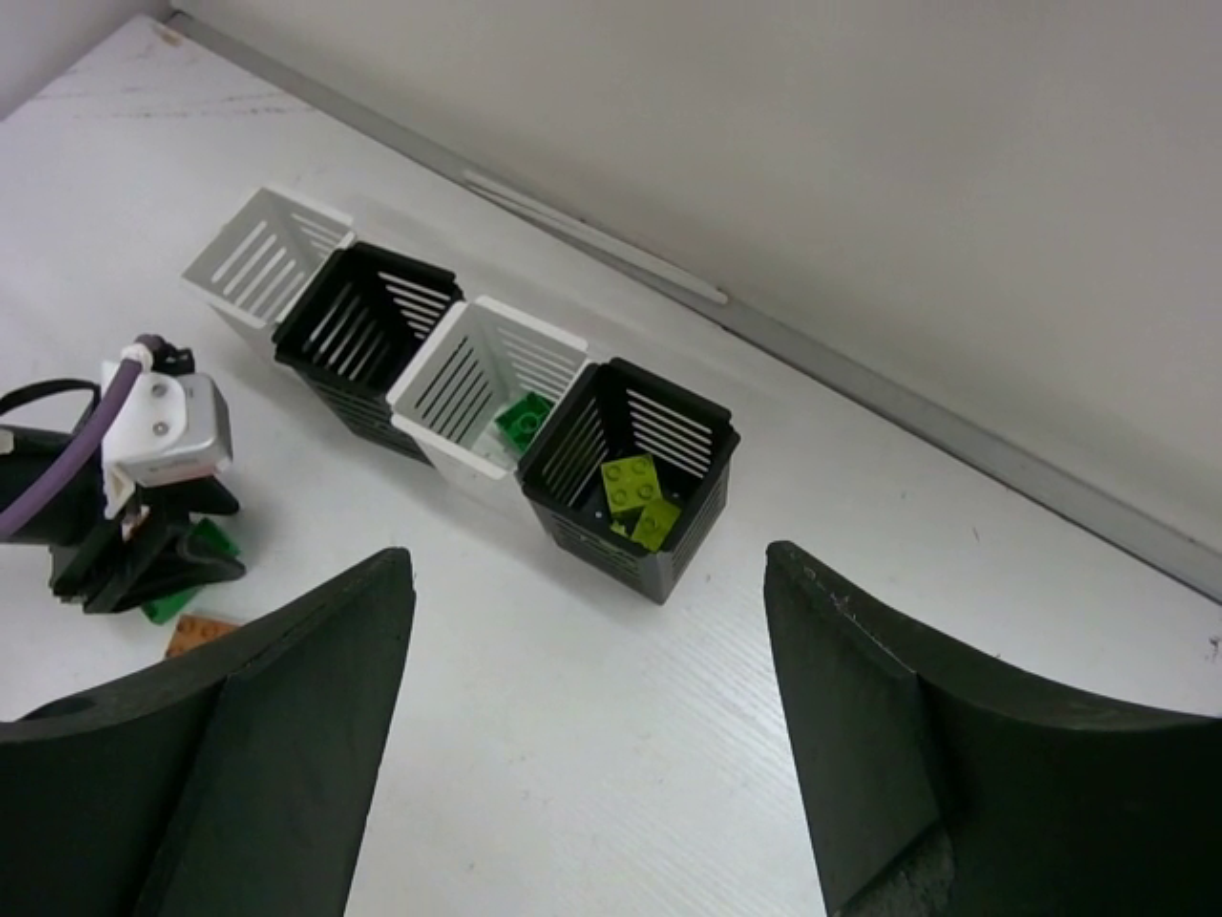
If this photo were cut into a left photo and a right photo, which one, left or right, would the black container at pixel (371, 306) mostly fit into?
left
Of the left or right border of the picture, which does the black container at pixel (371, 306) sit nearer to?
left
